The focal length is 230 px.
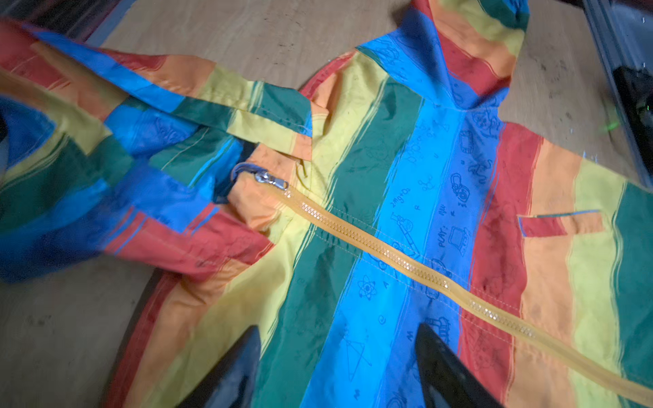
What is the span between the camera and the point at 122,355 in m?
0.164

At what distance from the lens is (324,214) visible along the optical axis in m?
0.221

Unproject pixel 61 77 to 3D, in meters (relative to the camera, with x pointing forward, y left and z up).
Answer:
(0.189, 0.223, 0.098)

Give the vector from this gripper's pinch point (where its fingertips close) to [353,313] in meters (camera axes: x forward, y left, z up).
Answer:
(0.100, -0.021, -0.037)

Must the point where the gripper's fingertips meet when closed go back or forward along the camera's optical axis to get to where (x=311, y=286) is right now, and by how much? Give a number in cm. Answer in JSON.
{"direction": "forward", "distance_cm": 10.1}

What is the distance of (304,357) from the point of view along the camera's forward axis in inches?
6.96

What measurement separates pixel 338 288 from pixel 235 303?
8.4cm

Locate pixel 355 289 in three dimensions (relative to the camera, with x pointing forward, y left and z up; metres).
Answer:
(0.202, -0.024, -0.072)

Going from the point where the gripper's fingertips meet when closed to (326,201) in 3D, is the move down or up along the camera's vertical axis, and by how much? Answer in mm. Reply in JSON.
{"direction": "up", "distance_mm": 52}

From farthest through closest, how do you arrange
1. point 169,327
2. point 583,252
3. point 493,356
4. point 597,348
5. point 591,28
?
1. point 591,28
2. point 583,252
3. point 597,348
4. point 493,356
5. point 169,327

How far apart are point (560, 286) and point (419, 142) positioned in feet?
0.677

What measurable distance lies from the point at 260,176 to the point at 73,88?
0.171 m

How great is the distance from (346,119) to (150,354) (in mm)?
260

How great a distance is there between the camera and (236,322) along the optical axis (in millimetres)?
168

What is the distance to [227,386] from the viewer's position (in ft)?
0.264

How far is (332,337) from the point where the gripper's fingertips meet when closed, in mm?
104

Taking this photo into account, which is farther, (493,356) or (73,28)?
(73,28)

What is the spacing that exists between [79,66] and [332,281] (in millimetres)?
281

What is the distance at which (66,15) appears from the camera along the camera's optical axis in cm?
22.9

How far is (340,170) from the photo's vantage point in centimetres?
24.1

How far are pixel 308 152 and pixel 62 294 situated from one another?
22.2 cm

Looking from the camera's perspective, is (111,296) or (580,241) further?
(580,241)

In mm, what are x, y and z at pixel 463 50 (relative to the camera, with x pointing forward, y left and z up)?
(357, -210, 225)

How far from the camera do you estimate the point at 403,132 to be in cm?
27.7

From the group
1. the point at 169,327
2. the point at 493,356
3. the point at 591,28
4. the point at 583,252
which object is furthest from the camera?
the point at 591,28

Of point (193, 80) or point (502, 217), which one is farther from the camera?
point (502, 217)

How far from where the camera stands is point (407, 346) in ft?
0.636
